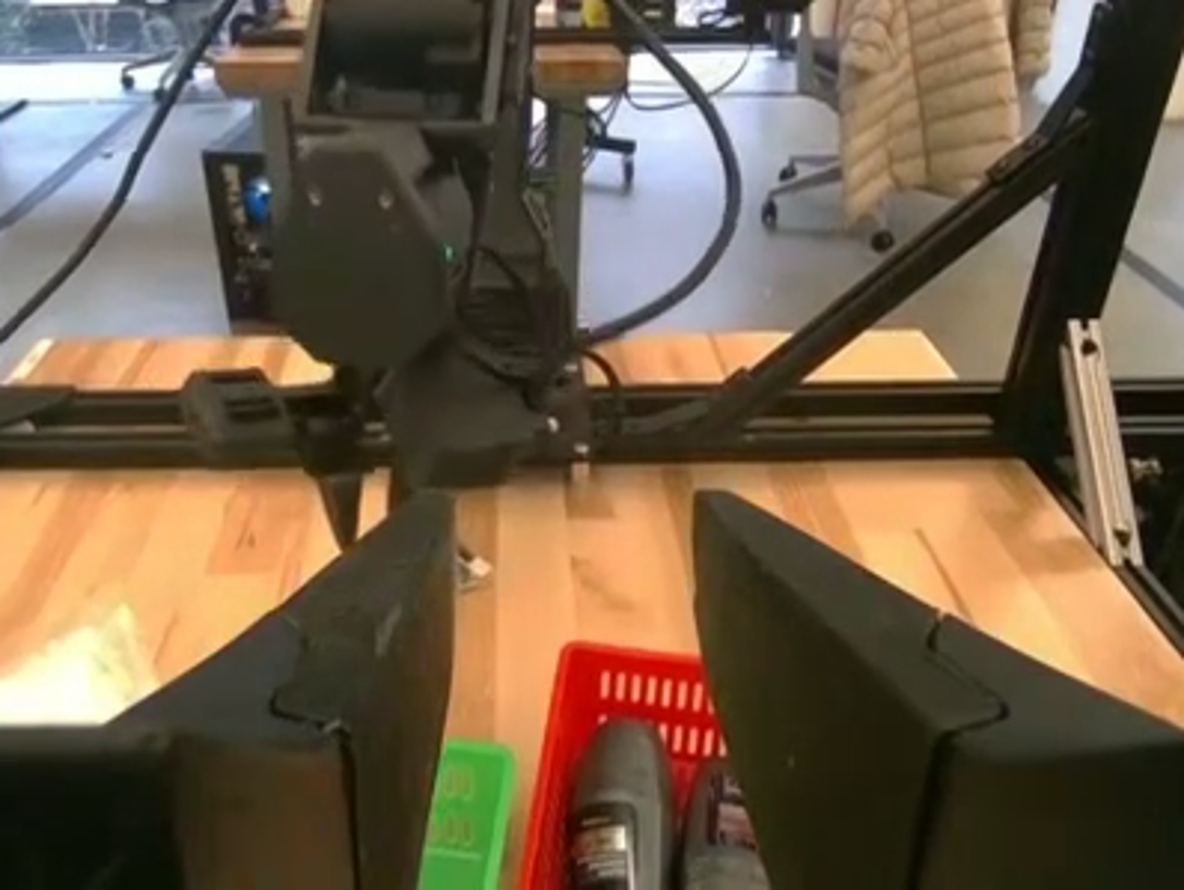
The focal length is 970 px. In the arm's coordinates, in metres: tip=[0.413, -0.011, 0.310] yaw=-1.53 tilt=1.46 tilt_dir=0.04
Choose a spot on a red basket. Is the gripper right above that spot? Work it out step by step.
Red basket: at (617, 683)
Where the gripper would land: below the picture
Gap right in the picture ~ 0.035 m
Gap up in the picture ~ 0.245 m
Picture right, in the arm's axes = (cos(yaw), sin(yaw)) = (cos(-1.53), sin(-1.53)) = (0.041, -0.999)
Picture up, in the arm's axes = (-sin(yaw), cos(yaw)) = (0.999, 0.041)
Move = gap right * picture right + gap up * picture up = 0.035 * (0.041, -0.999) + 0.245 * (0.999, 0.041) = (0.246, -0.025) m
Target = tip + move = (0.413, -0.011) + (0.246, -0.025) = (0.659, -0.036) m
Distance to move = sqrt(0.246**2 + (-0.025)**2) = 0.247 m
Lined up (within 0.02 m)? 0.247 >= 0.02, so no
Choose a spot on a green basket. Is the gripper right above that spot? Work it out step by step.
Green basket: at (471, 805)
Where the gripper would land: below the picture
Gap right in the picture ~ -0.031 m
Gap up in the picture ~ 0.179 m
Picture right, in the arm's axes = (cos(yaw), sin(yaw)) = (cos(-1.53), sin(-1.53)) = (0.041, -0.999)
Picture up, in the arm's axes = (-sin(yaw), cos(yaw)) = (0.999, 0.041)
Move = gap right * picture right + gap up * picture up = -0.031 * (0.041, -0.999) + 0.179 * (0.999, 0.041) = (0.178, 0.038) m
Target = tip + move = (0.413, -0.011) + (0.178, 0.038) = (0.591, 0.027) m
Distance to move = sqrt(0.178**2 + 0.038**2) = 0.182 m
Lined up (within 0.02 m)? 0.182 >= 0.02, so no
